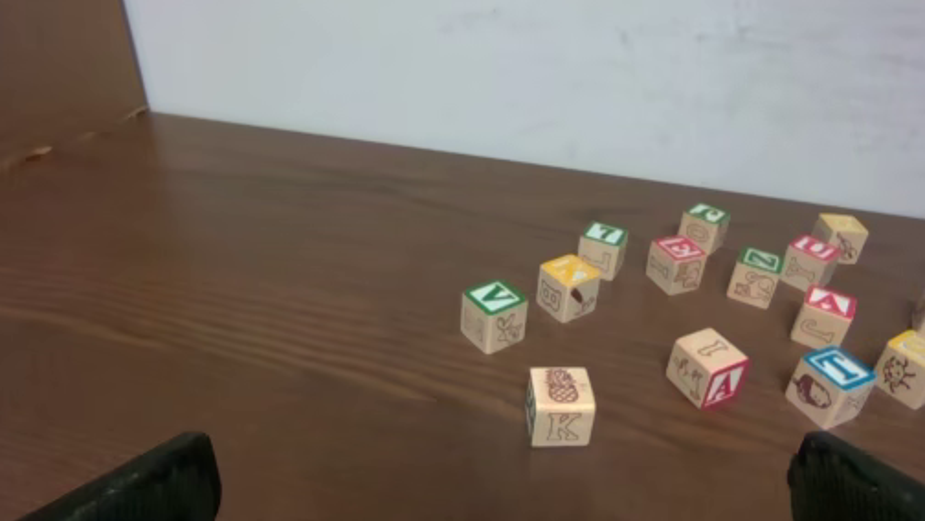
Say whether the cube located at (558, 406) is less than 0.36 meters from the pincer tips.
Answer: Yep.
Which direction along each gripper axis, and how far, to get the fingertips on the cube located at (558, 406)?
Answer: Right: 0.030 meters, then down: 0.123 meters, then forward: 0.161 meters.
